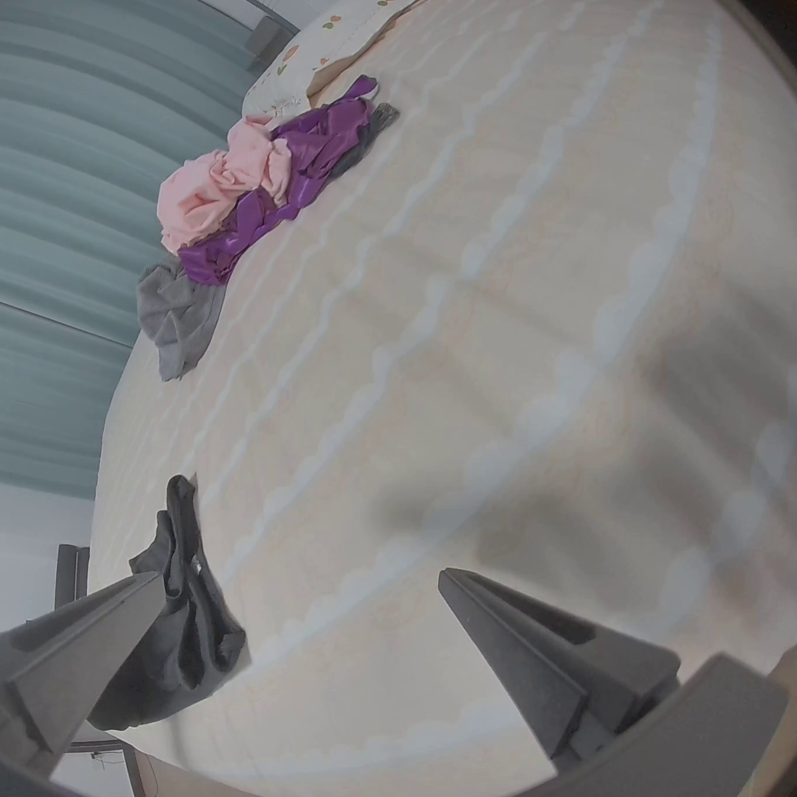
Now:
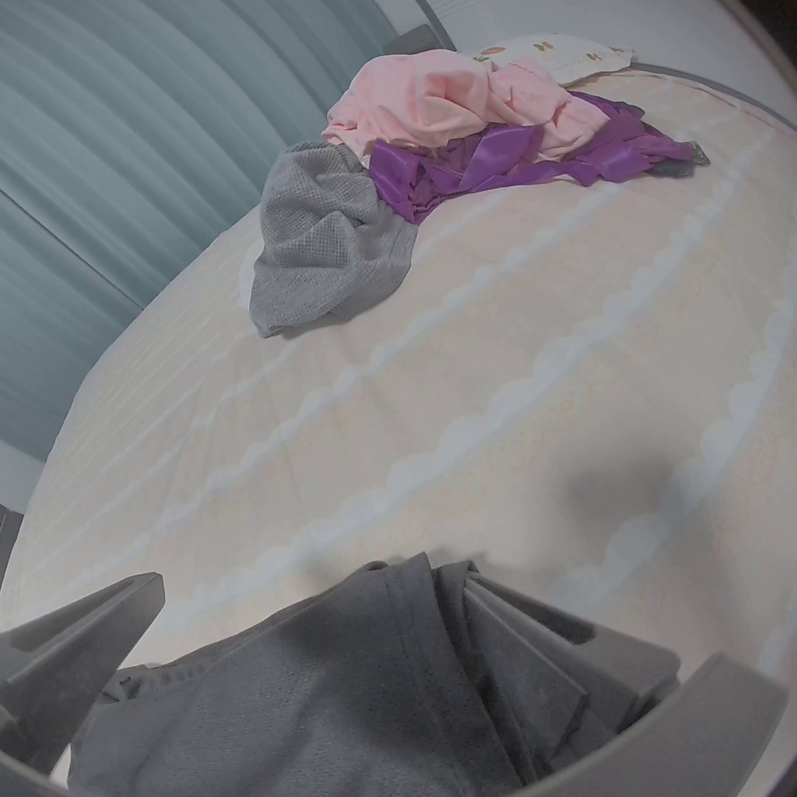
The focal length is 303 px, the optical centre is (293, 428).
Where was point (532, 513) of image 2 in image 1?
[217, 445]
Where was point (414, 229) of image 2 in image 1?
[224, 288]
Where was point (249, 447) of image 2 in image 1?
[168, 443]
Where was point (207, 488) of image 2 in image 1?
[158, 467]
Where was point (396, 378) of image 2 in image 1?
[200, 397]
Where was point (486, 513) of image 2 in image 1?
[210, 448]
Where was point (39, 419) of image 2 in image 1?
[80, 463]
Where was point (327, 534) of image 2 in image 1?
[182, 470]
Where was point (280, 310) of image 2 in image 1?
[168, 368]
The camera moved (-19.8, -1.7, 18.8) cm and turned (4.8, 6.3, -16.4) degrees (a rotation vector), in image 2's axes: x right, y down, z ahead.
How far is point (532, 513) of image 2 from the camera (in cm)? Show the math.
Match in image 1: (217, 445)
Lens distortion: too large to triangulate
Depth: about 9.2 cm
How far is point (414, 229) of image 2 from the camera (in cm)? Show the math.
Match in image 1: (224, 288)
Lens distortion: too large to triangulate
Depth: about 22.8 cm
